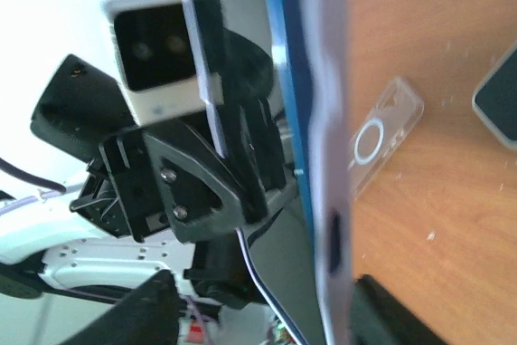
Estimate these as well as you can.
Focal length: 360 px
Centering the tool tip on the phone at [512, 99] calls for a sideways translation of 176 millimetres right.
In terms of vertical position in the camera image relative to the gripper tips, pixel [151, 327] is further down.
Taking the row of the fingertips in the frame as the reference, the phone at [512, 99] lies above it.
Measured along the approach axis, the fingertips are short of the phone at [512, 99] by 177 millimetres.
